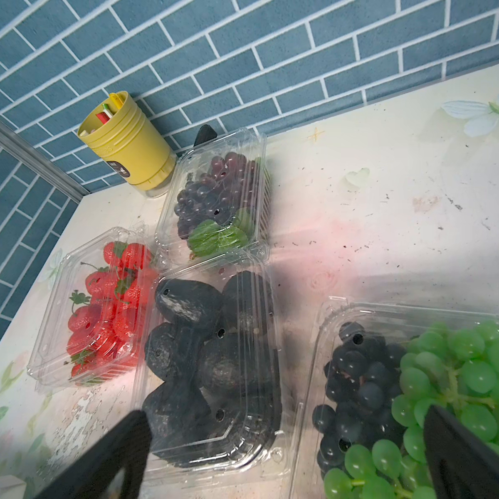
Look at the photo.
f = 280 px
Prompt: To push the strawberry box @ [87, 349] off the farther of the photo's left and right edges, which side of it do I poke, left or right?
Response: left

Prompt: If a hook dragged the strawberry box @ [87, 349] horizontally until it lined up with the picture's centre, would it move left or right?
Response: right

